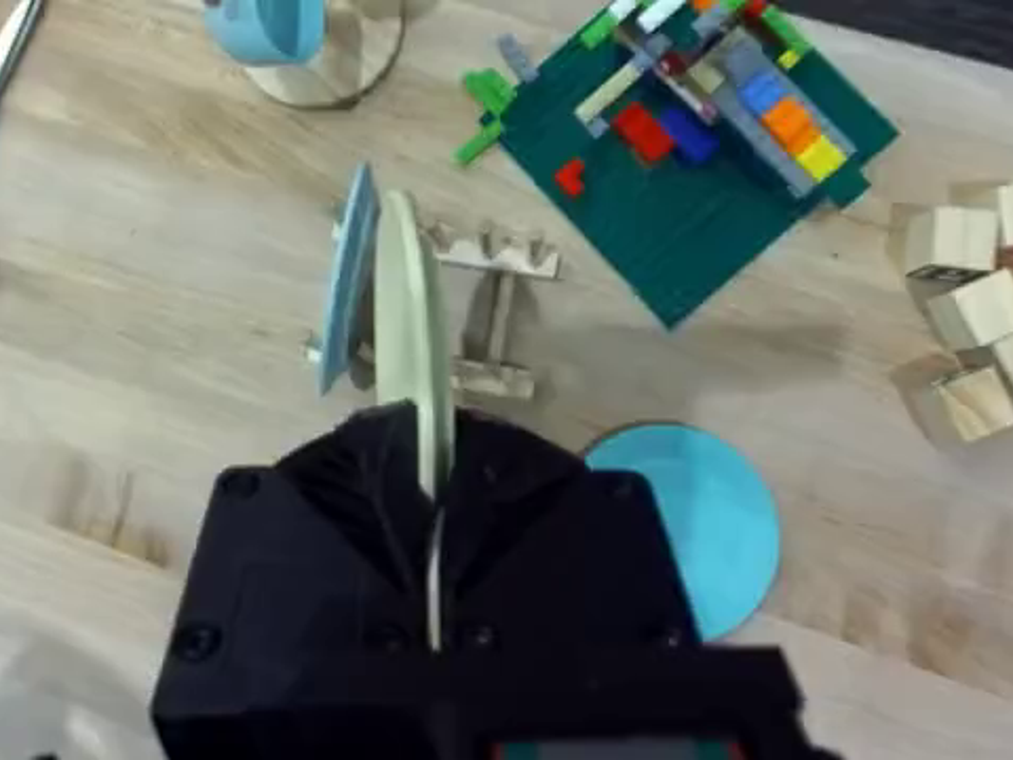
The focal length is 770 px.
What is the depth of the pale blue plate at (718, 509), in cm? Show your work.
Actual span ≈ 10.6 cm
Opposite edges: (645, 427), (761, 601)
Apparent span = √((761 − 645)² + (601 − 427)²) = 209 px
Distance = focal length × actual span / apparent span = 770 × 10.6 / 209 = 39.1 cm
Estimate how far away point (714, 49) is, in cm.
35.8
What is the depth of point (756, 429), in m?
0.411
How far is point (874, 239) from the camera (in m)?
0.411
